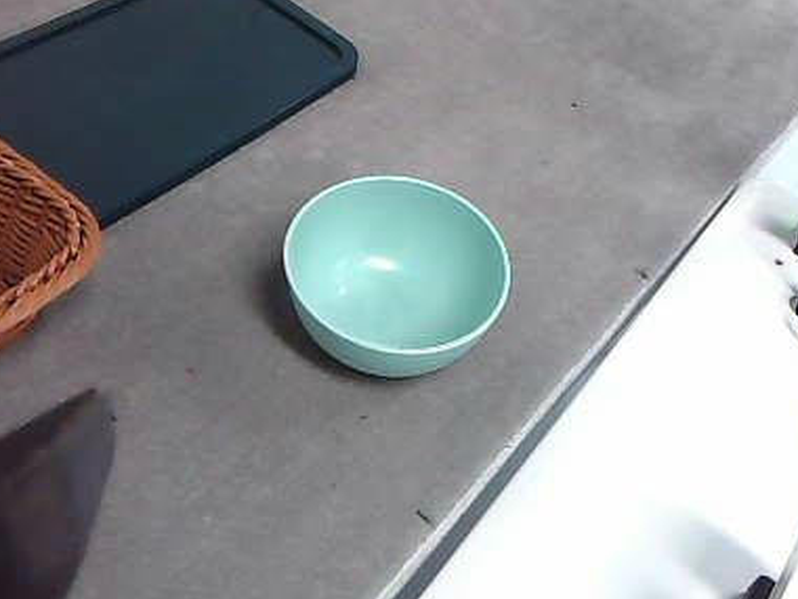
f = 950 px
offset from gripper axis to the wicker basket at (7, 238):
left: 23.6 cm and down: 12.6 cm
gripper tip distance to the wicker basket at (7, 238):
43.3 cm
